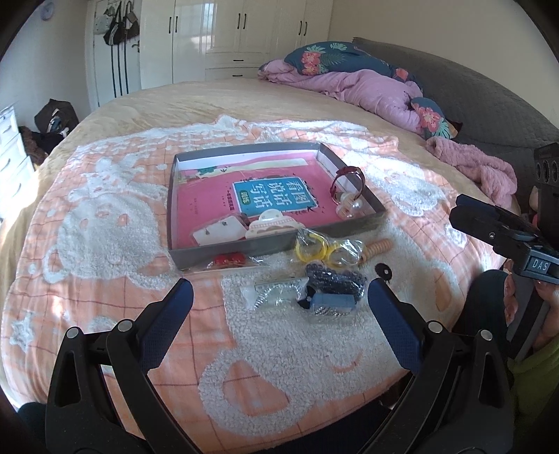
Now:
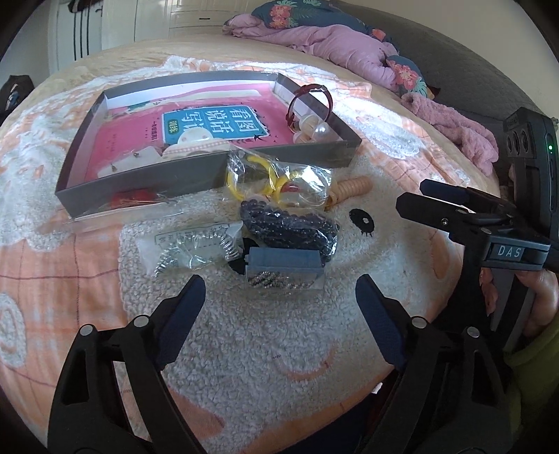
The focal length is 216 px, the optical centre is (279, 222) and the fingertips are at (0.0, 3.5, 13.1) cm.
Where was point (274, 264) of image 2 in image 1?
[327, 303]
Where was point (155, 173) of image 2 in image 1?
[247, 243]
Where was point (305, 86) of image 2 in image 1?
[344, 168]
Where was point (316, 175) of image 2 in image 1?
[353, 245]
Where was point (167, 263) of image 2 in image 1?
[262, 301]
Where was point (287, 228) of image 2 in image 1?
[334, 281]
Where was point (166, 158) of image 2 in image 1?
[253, 231]
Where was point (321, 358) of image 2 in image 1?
[352, 359]
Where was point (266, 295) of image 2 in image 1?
[321, 321]
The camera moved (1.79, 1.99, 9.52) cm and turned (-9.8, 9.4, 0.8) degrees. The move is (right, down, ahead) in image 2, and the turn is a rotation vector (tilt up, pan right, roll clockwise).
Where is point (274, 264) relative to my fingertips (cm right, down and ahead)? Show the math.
Same point in image 1: (327, 303)
Lens distortion: too large to triangulate
Depth ~ 11.6 cm
Right of the camera = (x - centre x) * depth / focal length = (274 - 279) * 11.6 / 216 = -0.3 cm
Down from the camera = (y - centre y) * depth / focal length = (264 - 222) * 11.6 / 216 = 2.3 cm
Offset = (right, down, depth) - fingertips = (-0.3, 2.3, 11.6) - (0.0, 3.5, 13.1) = (-0.3, -1.2, -1.5) cm
Between the fingers? maybe
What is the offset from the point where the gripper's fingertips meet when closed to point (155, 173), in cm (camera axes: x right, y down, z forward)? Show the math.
Same point in image 1: (247, 243)
Lens distortion: too large to triangulate
Depth ~ 13.7 cm
Right of the camera ~ -9.1 cm
Down from the camera ~ -3.6 cm
Offset = (right, down, depth) - fingertips = (-9.1, -3.6, 13.7) - (0.0, 3.5, 13.1) = (-9.1, -7.1, 0.6) cm
Between the fingers? no
